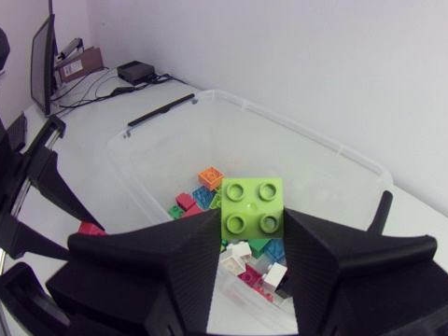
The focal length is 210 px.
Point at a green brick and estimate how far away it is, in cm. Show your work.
Pixel: (252, 208)
Endpoints: (220, 209), (283, 209)
Apparent size = 283 − 220 = 63 px
True size ≈ 3.0 cm
Depth = focal length × true size ÷ apparent size = 210 × 3.0 ÷ 63 = 10.0 cm
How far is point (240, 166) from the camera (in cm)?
33.8
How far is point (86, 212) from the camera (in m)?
0.133
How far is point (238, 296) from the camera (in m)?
0.110
